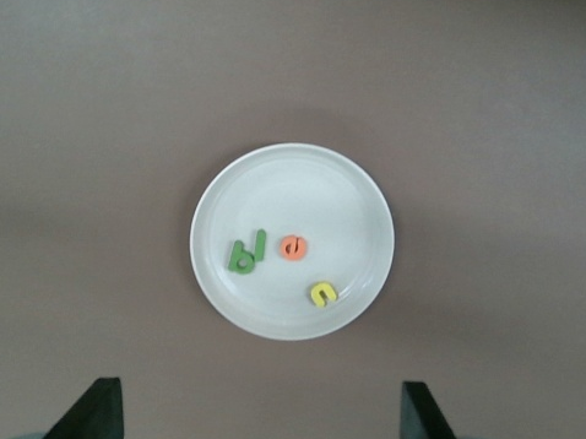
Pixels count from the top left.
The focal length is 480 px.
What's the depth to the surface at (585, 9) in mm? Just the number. 451
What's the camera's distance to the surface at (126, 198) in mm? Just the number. 471
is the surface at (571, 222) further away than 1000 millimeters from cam No.
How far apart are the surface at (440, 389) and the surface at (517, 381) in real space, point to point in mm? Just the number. 90
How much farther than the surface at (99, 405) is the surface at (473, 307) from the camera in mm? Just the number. 381
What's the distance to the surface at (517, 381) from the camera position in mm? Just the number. 536
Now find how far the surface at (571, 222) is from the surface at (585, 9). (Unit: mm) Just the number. 212
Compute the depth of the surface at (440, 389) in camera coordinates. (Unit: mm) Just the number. 534
